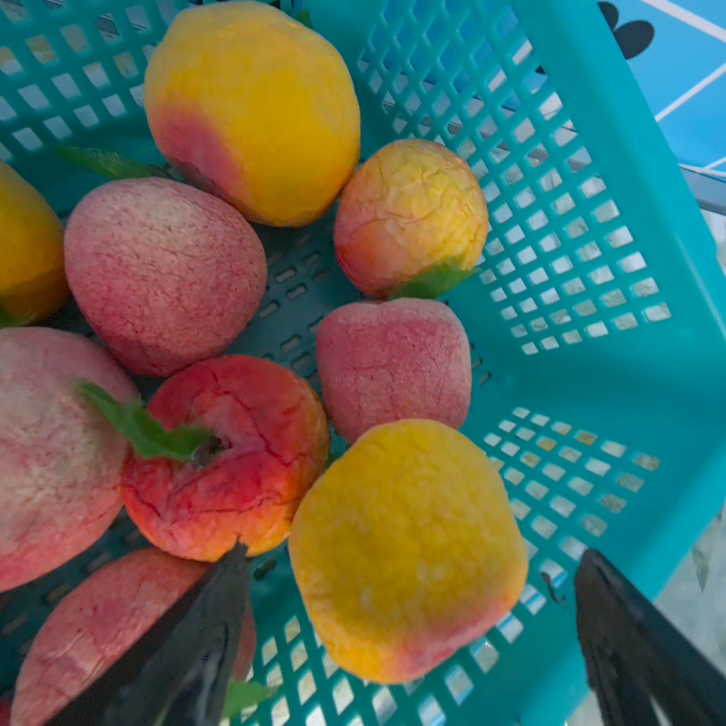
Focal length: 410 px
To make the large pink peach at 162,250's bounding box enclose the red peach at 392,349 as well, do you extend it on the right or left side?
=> right
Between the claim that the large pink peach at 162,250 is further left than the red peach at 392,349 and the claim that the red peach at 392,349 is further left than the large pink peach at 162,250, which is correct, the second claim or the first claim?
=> the first claim
